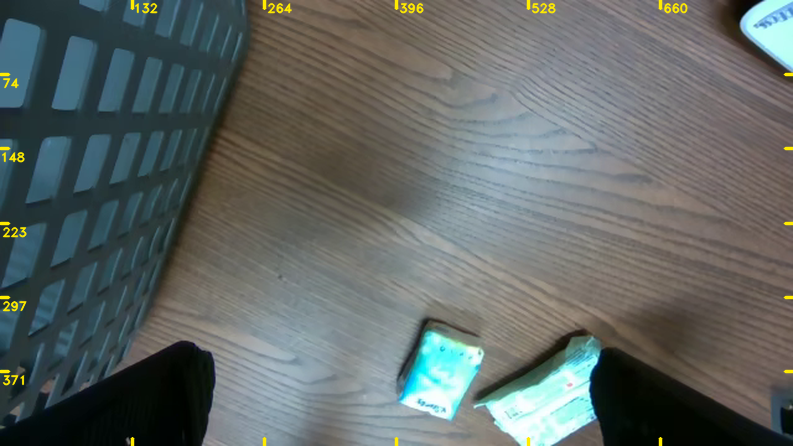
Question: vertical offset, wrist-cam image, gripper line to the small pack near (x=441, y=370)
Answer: 188mm down

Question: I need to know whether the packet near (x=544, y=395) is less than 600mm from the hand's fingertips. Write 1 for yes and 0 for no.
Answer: 1

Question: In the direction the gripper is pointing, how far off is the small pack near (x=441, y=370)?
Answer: 179mm

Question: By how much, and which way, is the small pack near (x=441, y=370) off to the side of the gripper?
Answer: 36mm right

